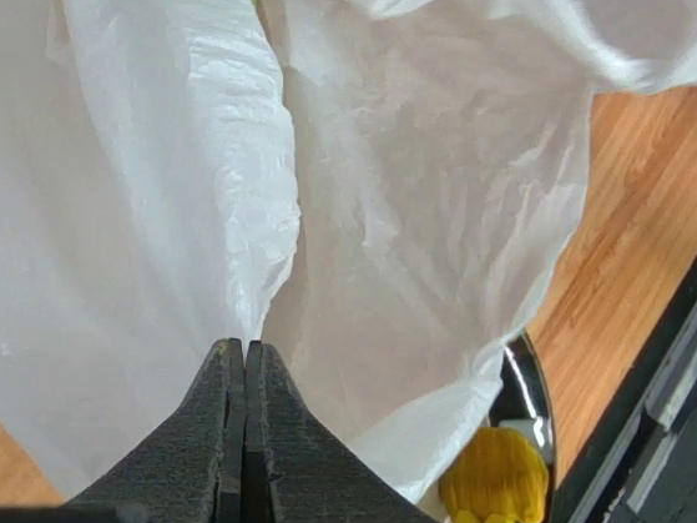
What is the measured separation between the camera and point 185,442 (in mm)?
97

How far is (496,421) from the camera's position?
0.42 meters

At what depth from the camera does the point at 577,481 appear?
1.588ft

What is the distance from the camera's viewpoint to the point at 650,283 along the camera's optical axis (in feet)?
1.71

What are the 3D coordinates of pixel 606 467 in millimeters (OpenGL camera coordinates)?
(151, -122, -501)

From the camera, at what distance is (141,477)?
8.6 centimetres

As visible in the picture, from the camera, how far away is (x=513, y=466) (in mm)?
376

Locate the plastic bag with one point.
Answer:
(57,181)

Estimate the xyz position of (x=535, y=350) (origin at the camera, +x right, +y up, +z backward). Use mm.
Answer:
(102, -49, -463)

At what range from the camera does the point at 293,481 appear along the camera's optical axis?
8.8 cm

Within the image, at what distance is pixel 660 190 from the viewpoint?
0.53 metres
